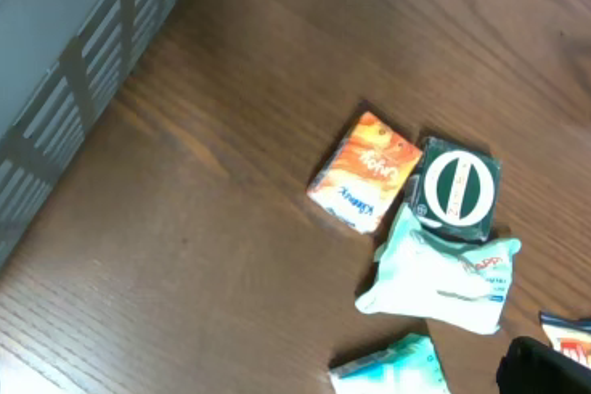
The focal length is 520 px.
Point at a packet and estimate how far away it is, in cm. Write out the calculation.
Position in the image: (440, 279)
Edges: (376, 256), (507, 296)
Size in pixels = √((507 - 376)² + (296 - 256)²) = 137 px
True size ≈ 9.9 cm
Depth = focal length · true size / size in pixels = 520 · 9.9 / 137 = 37.6 cm
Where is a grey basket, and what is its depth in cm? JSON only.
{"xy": [40, 53], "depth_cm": 10.9}
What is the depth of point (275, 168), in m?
0.39
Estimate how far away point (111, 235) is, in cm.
36.5
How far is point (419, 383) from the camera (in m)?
0.35
